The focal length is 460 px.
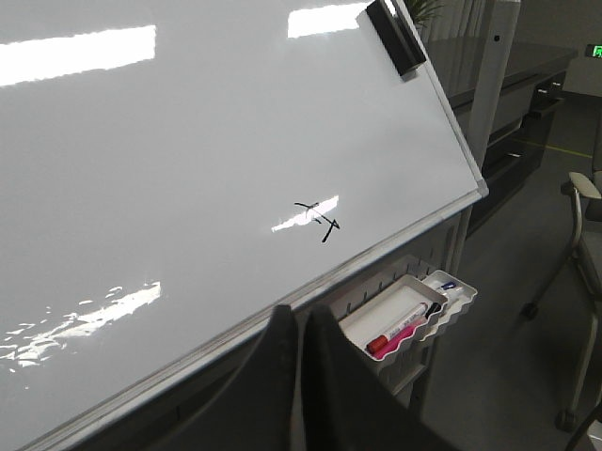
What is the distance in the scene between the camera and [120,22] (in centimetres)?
46.7

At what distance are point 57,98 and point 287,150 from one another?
247mm

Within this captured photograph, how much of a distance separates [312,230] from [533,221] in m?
2.511

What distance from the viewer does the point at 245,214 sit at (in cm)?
50.2

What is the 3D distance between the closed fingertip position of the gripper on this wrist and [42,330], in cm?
32.8

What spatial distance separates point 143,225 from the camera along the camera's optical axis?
432 mm

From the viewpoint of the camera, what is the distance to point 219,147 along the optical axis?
0.501 metres

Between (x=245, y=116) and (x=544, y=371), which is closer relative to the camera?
(x=245, y=116)

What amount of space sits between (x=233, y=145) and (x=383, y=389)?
45.4cm

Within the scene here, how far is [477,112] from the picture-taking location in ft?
2.653

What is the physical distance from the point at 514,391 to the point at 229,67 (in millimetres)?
1544

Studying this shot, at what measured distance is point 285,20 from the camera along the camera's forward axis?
23.68 inches

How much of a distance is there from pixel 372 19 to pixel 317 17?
12.2cm

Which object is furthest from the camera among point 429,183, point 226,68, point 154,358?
point 429,183

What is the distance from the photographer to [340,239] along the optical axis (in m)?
0.580

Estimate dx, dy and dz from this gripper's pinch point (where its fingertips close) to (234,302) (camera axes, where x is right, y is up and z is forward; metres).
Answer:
(-0.068, -0.064, 0.354)

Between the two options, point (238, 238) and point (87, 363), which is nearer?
point (87, 363)

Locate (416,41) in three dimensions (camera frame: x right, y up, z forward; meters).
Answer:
(0.184, 0.266, 0.751)

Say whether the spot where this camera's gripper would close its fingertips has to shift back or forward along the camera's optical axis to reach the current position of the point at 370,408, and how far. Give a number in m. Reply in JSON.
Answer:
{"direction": "back", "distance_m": 0.045}

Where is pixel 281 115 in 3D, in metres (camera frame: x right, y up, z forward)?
(-0.024, 0.112, 0.565)

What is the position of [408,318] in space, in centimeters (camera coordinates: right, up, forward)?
(16.8, -17.6, 72.8)

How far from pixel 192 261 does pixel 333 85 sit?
12.67 inches

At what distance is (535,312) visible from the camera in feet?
6.363

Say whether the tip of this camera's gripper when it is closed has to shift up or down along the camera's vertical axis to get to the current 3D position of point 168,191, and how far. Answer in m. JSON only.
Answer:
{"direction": "up", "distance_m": 0.048}

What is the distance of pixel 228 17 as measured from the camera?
54.5 cm

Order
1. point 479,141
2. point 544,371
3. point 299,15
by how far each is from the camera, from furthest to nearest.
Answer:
point 544,371
point 479,141
point 299,15
